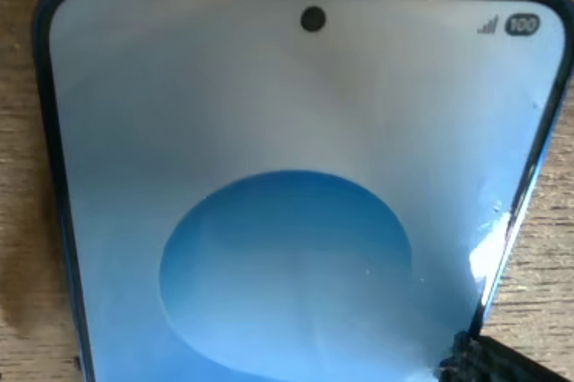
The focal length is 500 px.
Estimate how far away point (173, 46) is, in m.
0.07
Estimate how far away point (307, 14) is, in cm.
6.8
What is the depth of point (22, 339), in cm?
10.5
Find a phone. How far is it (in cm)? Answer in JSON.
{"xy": [300, 119], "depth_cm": 7.5}
